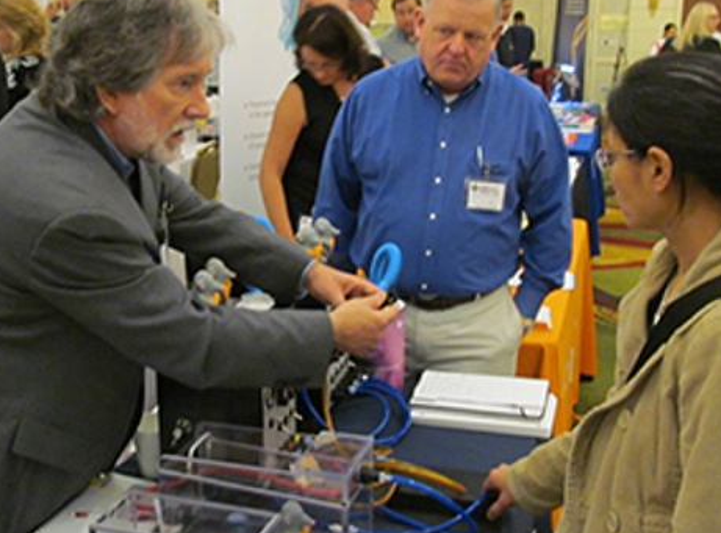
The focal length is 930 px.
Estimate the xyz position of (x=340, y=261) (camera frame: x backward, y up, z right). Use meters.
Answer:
(-2.47, 0.01, -0.05)

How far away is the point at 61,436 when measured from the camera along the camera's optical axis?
1315 mm

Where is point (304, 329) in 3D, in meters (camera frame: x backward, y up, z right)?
(-1.40, -0.09, -0.08)

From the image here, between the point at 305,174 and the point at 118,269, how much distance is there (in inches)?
75.9

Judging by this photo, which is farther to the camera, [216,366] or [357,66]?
[357,66]

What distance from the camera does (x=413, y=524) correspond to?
4.47ft

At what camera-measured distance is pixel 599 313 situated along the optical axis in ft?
16.6

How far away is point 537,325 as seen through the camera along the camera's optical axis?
2839 millimetres

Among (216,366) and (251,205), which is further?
(251,205)

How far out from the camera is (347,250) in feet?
8.06

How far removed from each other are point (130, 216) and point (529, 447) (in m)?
0.82

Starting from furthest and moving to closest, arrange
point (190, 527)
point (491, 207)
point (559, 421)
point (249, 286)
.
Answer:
point (559, 421) → point (491, 207) → point (249, 286) → point (190, 527)

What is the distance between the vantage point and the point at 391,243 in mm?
2226

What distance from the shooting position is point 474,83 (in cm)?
224

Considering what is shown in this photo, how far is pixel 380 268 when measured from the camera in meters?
2.01

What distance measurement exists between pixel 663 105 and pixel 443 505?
0.69 meters

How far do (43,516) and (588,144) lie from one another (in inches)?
181

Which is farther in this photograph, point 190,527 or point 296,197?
point 296,197

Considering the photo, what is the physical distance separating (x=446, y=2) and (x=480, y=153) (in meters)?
0.36

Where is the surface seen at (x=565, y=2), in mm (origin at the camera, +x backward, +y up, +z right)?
(-11544, 3269, 2537)

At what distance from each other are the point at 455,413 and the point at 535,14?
1180cm

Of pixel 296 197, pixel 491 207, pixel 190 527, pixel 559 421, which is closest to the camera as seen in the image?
pixel 190 527

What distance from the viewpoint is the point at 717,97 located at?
101 centimetres
